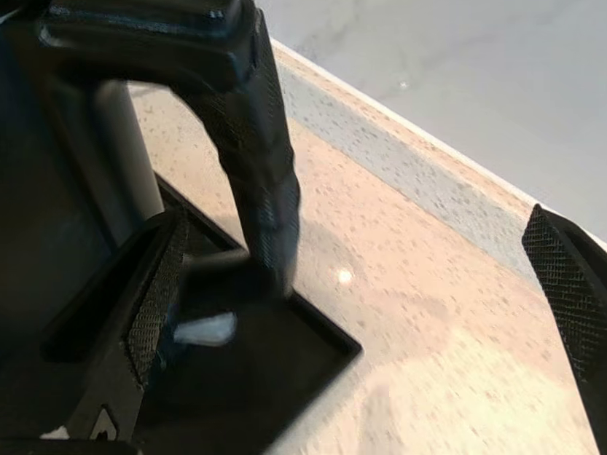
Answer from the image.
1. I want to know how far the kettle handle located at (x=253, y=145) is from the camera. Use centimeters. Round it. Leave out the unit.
13
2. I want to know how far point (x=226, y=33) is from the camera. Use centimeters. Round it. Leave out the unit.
11
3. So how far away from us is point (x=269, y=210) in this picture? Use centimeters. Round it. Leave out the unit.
15
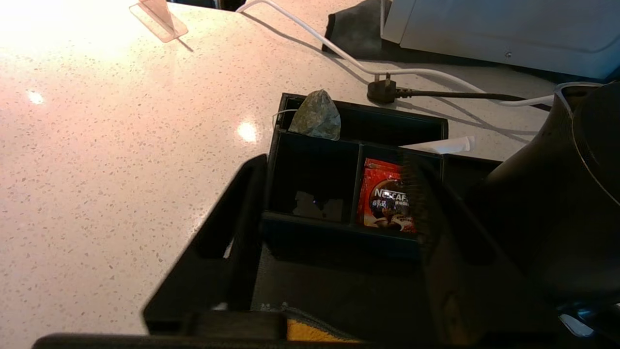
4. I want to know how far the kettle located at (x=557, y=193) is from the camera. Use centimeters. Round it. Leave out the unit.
21
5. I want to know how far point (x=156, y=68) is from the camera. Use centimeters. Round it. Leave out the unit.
43
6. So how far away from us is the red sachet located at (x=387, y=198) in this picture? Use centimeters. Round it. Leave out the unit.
30
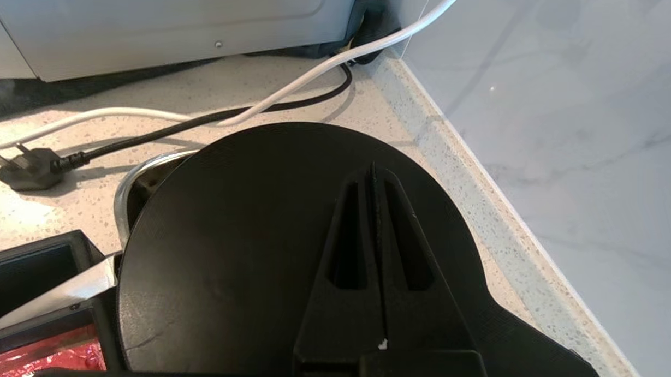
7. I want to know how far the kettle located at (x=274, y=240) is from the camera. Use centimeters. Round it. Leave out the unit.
11
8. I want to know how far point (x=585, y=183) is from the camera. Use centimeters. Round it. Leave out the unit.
26
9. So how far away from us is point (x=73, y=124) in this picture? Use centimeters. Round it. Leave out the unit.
30
